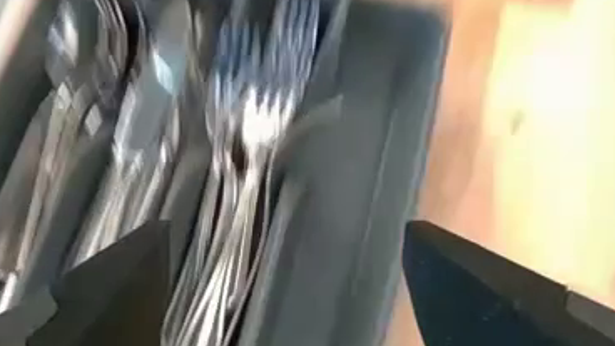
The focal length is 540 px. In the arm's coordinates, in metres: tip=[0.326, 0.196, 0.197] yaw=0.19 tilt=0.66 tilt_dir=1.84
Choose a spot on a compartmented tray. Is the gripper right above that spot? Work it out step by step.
Compartmented tray: pixel (318, 310)
Where the gripper would land: (286, 288)
Gap right in the picture ~ 0.017 m
Gap up in the picture ~ -0.011 m
Picture right, in the arm's axes = (cos(yaw), sin(yaw)) = (cos(0.19), sin(0.19)) = (0.982, 0.189)
Picture up, in the arm's axes = (-sin(yaw), cos(yaw)) = (-0.189, 0.982)
Move = gap right * picture right + gap up * picture up = 0.017 * (0.982, 0.189) + (-0.011) * (-0.189, 0.982) = (0.019, -0.008) m
Goal = tip + move = (0.326, 0.196) + (0.019, -0.008) = (0.345, 0.188) m
Length of the move = sqrt(0.019**2 + (-0.008)**2) = 0.021 m
Lined up (within 0.02 m)? 0.021 >= 0.02, so no
